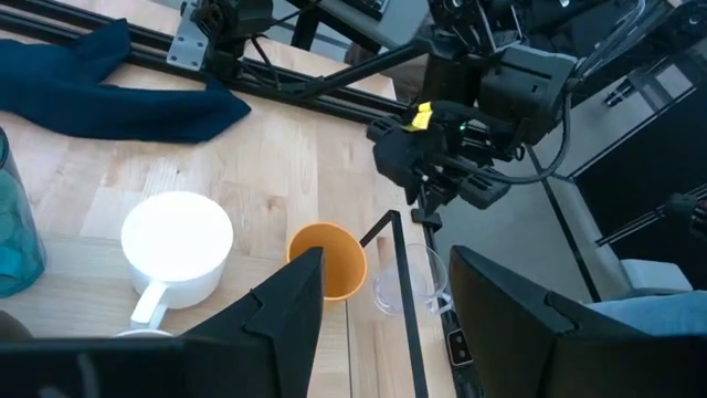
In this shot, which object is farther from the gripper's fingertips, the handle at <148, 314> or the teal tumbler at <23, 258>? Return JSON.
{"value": "teal tumbler"}
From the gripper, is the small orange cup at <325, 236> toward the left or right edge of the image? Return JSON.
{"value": "left"}
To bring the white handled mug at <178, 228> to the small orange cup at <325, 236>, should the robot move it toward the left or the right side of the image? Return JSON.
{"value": "right"}
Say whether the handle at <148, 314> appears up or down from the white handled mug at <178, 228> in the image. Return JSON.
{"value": "down"}
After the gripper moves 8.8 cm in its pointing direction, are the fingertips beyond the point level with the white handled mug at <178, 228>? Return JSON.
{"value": false}
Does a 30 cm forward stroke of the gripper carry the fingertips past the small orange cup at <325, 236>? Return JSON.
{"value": true}
